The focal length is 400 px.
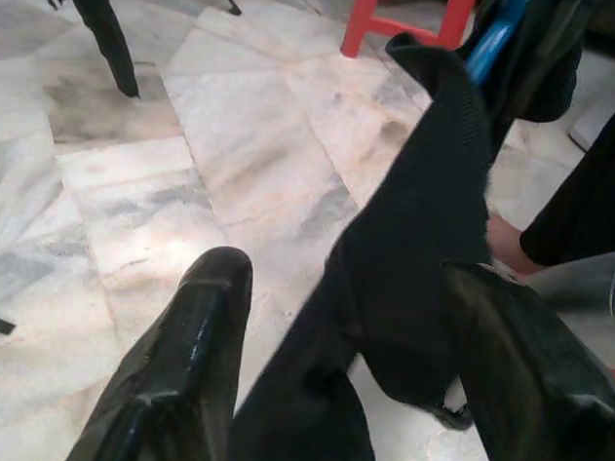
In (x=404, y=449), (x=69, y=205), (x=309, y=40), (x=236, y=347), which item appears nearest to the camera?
(x=236, y=347)

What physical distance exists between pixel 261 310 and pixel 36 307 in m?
0.436

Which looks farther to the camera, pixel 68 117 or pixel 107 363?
pixel 68 117

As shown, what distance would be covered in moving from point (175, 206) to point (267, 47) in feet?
1.872

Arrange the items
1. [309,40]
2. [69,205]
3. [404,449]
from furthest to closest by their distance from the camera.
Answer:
[309,40] → [69,205] → [404,449]

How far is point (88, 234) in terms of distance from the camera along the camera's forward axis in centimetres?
84.2

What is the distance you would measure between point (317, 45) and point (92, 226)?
0.791 m

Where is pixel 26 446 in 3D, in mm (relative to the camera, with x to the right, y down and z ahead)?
(-469, 362, 659)

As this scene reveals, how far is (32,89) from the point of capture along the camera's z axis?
1.016 metres

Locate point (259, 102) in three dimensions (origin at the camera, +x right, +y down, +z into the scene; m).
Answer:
(-0.126, -0.336, 1.040)

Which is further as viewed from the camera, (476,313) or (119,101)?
(119,101)

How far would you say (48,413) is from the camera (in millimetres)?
682

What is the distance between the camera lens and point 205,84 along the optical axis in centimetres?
106.0

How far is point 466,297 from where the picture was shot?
86 mm

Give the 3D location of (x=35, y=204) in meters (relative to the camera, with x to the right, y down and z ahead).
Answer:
(-0.600, -0.058, 0.868)

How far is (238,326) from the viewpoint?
0.255 feet

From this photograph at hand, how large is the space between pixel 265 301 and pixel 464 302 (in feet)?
2.411

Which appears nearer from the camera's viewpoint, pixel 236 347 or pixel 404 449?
pixel 236 347

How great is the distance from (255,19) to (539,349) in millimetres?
1331

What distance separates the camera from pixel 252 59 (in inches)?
43.87

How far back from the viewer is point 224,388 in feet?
0.223

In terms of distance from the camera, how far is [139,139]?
37.85 inches

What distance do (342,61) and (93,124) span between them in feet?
2.255
